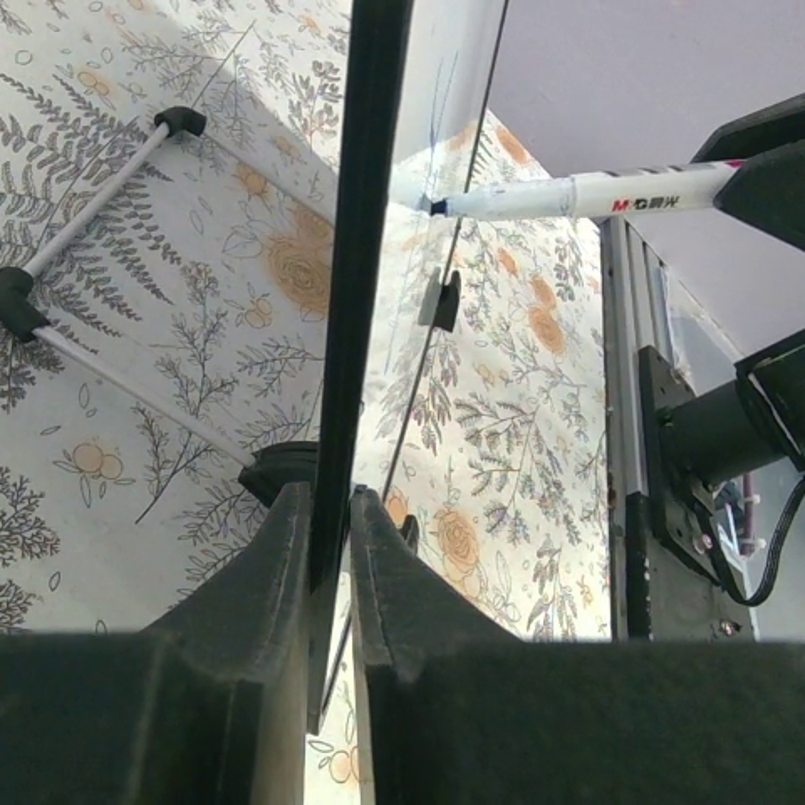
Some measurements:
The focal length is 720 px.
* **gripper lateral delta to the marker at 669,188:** Right 7.5 centimetres
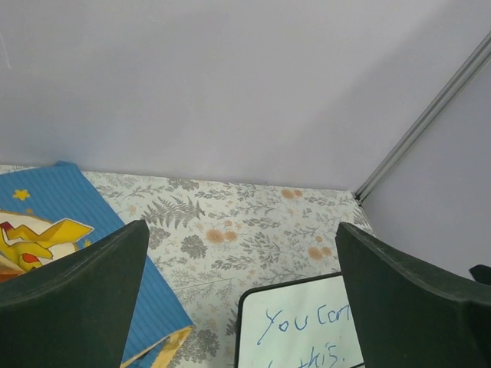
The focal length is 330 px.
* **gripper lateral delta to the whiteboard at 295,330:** Right 7.8 centimetres
